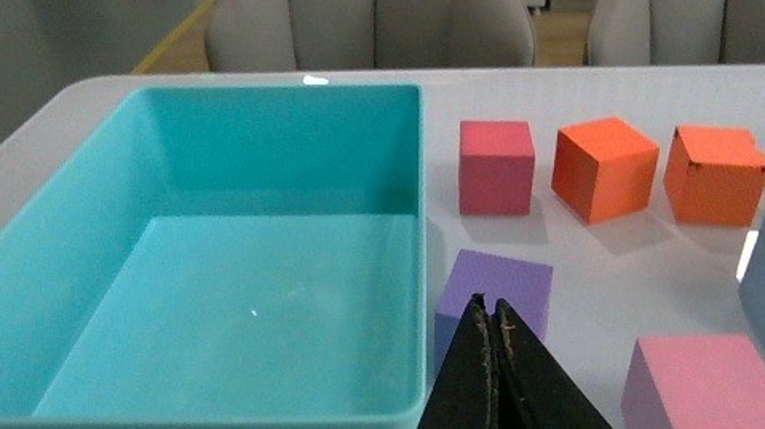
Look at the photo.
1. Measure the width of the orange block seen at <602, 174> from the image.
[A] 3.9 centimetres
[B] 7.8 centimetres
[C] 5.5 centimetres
B
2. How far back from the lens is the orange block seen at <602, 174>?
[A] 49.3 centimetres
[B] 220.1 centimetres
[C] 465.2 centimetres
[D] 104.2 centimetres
A
